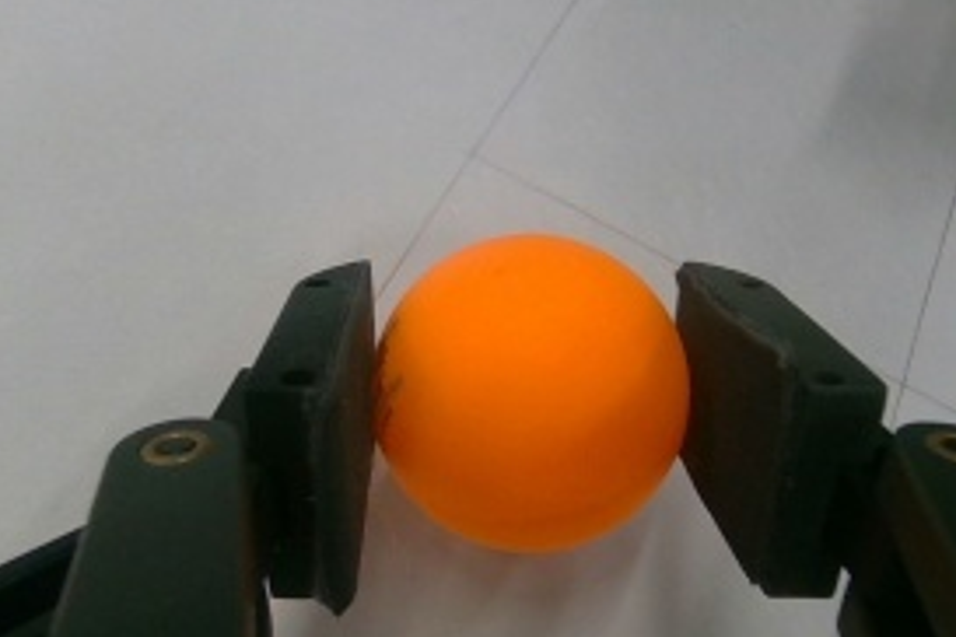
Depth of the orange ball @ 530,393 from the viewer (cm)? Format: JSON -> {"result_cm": 7}
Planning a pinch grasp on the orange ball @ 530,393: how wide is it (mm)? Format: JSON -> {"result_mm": 33}
